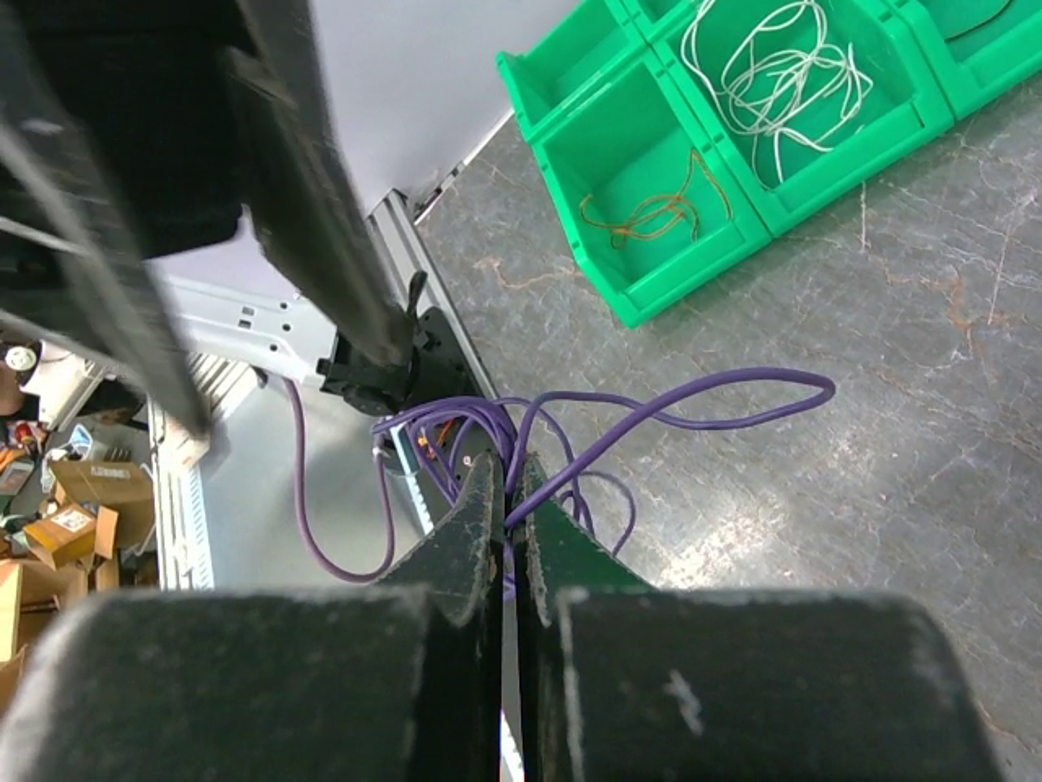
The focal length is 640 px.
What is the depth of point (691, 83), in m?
0.449
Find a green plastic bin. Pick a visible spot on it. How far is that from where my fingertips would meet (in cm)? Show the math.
Where the fingertips would meet: pixel (508, 470), depth ≈ 14.9 cm
Green plastic bin: pixel (621, 147), depth ≈ 54.8 cm
Ahead = object depth − fingertip depth = 54.8 − 14.9 = 39.9 cm
Right of the fingertips ≈ 9.1 cm
Down from the fingertips ≈ -22.9 cm
Distance = √(ahead² + right² + down²) = √(39.9² + 9.1² + (-22.9)²) = 46.9 cm
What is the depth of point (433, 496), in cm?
60.1
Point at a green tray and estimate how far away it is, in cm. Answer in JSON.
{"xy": [906, 113], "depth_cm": 38.7}
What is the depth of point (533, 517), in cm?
10.5
